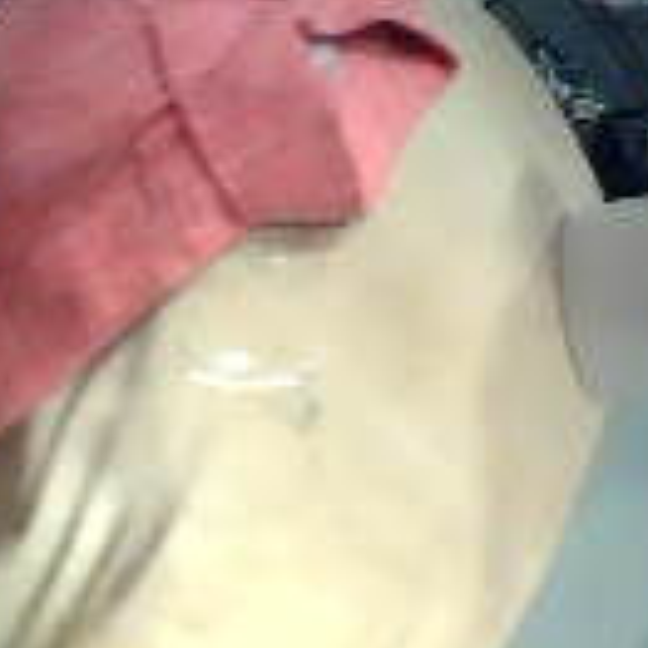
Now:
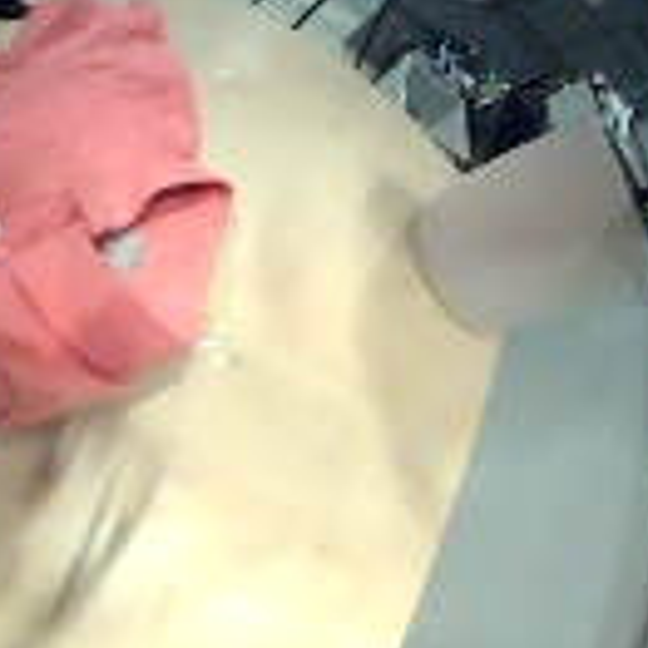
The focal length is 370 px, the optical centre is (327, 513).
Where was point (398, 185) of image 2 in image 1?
[549, 184]
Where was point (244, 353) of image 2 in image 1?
[325, 402]
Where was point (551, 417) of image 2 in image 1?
[597, 475]
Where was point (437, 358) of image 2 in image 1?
[555, 428]
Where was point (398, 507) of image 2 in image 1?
[470, 626]
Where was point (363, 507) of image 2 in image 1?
[434, 634]
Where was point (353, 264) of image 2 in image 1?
[495, 275]
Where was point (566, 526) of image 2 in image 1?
[592, 600]
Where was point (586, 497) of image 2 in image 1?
[619, 573]
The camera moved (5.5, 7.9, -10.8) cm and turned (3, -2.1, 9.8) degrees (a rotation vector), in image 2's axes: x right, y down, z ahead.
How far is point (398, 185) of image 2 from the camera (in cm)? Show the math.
Same point in image 1: (549, 184)
Lens distortion: too large to triangulate
Depth by eye ≈ 30.7 cm
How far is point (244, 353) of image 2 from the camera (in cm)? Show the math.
Same point in image 1: (325, 402)
Lens distortion: too large to triangulate
Depth by eye ≈ 25.0 cm
